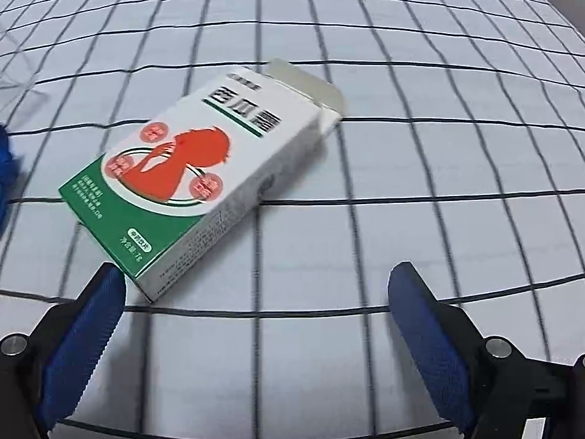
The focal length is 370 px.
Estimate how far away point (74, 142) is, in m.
0.178
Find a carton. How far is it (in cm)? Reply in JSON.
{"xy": [162, 194], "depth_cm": 12.4}
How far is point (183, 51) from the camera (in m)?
0.220
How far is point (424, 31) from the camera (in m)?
0.232
